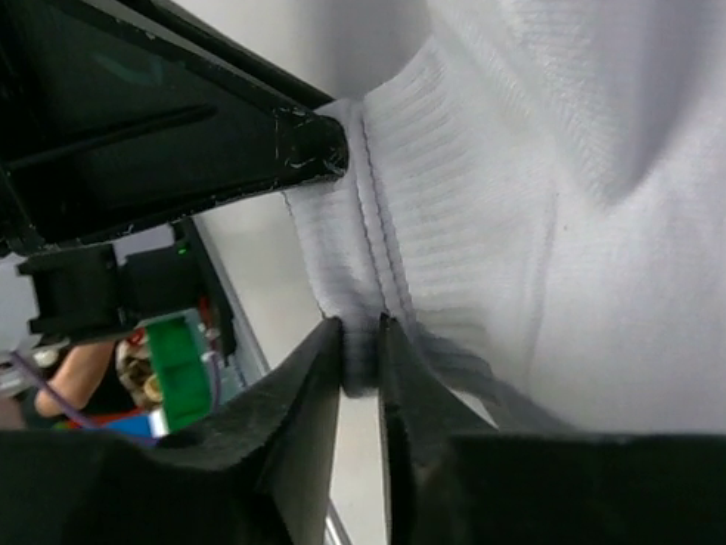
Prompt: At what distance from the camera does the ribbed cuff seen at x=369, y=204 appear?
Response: 0.148 m

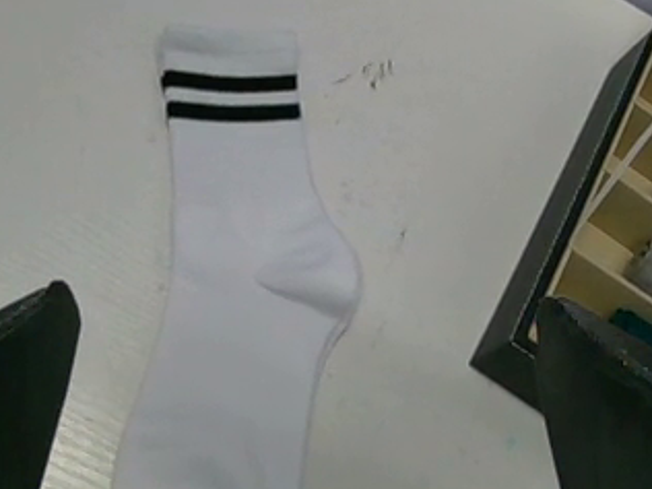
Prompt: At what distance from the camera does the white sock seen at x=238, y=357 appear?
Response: 0.381 m

